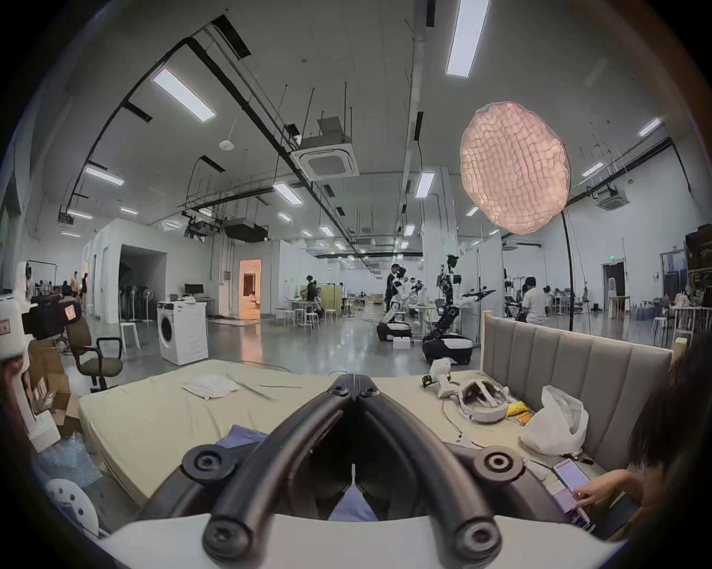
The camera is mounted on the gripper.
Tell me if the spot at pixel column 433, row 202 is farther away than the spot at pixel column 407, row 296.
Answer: Yes.
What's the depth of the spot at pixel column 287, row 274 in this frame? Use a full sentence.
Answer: The photo places the spot at pixel column 287, row 274 at a depth of 7.94 m.
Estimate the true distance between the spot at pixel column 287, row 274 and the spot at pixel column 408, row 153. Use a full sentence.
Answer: Between the spot at pixel column 287, row 274 and the spot at pixel column 408, row 153, the distance is 6.00 m.
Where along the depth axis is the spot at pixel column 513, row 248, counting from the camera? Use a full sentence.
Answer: The spot at pixel column 513, row 248 lies at roughly 8.36 m from the camera.
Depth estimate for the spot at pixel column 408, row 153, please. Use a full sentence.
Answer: Looking through the camera, the spot at pixel column 408, row 153 is about 4.28 m away.
